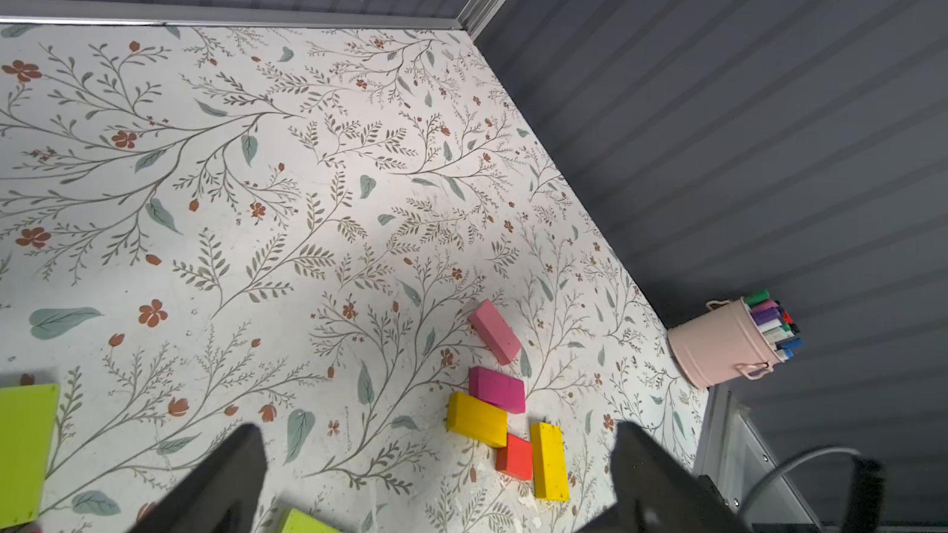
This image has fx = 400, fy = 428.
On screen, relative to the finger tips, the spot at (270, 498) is lower.
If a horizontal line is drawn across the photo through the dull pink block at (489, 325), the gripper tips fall below it.
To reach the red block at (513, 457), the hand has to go right.
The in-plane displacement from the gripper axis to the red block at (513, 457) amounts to 7.2 centimetres right and 26.2 centimetres down.
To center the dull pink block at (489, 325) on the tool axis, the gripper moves 5.8 centimetres right and 20.0 centimetres down.
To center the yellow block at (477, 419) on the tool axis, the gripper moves 3.9 centimetres right and 23.0 centimetres down.
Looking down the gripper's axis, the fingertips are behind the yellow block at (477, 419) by 18.2 centimetres.
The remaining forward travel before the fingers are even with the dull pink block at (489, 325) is 26.4 centimetres.
